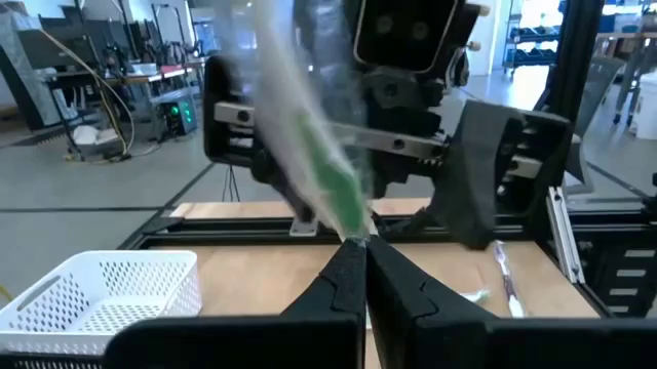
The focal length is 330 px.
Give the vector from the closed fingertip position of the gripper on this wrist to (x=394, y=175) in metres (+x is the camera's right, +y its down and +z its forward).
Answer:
(0.027, -0.026, 0.083)

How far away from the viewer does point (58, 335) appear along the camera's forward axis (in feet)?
1.133

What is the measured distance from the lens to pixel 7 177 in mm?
3525

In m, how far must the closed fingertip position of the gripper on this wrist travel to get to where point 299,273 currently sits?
0.458

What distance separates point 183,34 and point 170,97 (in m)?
0.918

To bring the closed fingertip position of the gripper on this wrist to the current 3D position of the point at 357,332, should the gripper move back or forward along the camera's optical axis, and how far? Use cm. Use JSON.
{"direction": "back", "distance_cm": 7.3}

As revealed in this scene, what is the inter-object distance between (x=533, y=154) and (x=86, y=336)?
436 mm

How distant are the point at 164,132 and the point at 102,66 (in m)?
1.010

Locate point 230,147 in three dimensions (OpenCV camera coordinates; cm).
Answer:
(-5.7, -2.3, 18.7)

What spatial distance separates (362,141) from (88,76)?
4820mm

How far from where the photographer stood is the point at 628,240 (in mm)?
567

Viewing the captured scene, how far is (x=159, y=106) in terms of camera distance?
4350 millimetres

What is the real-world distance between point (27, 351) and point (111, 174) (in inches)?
146.77

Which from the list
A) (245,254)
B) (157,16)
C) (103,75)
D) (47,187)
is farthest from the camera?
(157,16)

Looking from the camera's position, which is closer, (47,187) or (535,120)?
(535,120)

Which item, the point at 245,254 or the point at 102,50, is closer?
the point at 245,254

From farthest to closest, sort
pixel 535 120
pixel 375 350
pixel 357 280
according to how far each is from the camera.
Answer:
1. pixel 375 350
2. pixel 535 120
3. pixel 357 280

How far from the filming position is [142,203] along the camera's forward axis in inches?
109.55

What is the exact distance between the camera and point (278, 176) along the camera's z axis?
16.2 centimetres

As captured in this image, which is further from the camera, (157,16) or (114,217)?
(157,16)

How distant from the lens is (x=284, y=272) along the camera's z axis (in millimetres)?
551

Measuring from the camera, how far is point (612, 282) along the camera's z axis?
596 millimetres

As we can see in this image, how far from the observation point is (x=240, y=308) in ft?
1.579

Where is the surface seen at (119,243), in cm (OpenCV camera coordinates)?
(-144.2, 38.0, 224.7)

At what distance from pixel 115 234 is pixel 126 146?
80.74 inches

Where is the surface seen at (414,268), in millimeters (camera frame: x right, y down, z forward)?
(20, 19, 79)

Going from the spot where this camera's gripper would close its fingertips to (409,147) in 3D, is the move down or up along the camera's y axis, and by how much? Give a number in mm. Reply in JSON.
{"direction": "up", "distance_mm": 40}
